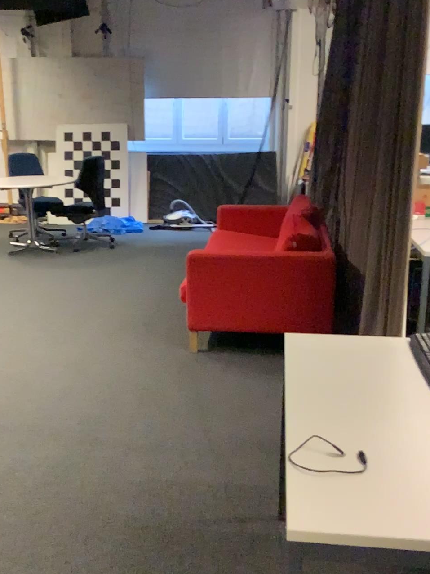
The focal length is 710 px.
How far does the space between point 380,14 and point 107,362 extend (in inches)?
93.7

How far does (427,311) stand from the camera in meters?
4.27

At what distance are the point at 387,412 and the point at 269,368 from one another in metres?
2.34

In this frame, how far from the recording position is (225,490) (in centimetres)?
288

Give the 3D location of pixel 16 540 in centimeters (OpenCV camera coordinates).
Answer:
(-71, 90, 250)

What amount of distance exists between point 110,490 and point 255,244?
2.05 m

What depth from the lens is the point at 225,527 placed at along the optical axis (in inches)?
103

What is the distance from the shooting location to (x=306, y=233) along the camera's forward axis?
4.38 meters

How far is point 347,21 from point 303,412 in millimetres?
2590

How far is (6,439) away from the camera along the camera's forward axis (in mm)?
3269

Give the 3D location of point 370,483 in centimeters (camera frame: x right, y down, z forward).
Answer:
(33, 42, 154)

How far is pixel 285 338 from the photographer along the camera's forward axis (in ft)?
8.09

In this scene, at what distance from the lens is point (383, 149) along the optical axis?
11.9 feet

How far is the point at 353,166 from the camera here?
4.05 meters

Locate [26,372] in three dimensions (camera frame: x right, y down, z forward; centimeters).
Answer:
(-108, 49, 405)

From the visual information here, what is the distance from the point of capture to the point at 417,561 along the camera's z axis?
84.4 inches
